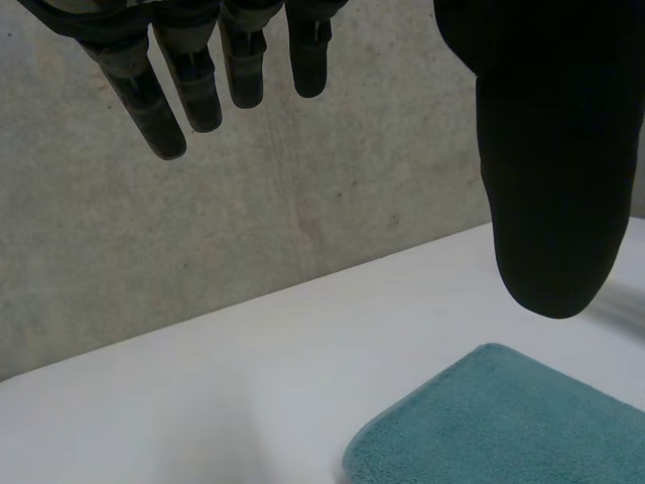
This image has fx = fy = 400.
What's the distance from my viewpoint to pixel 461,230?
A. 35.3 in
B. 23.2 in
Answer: A
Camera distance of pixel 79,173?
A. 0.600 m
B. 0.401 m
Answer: A
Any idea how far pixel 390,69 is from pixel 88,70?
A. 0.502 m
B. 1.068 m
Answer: A
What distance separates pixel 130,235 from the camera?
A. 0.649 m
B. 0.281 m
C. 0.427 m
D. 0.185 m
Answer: A
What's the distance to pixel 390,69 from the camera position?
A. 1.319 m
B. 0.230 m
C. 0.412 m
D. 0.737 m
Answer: D
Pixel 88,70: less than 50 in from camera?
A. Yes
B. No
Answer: A
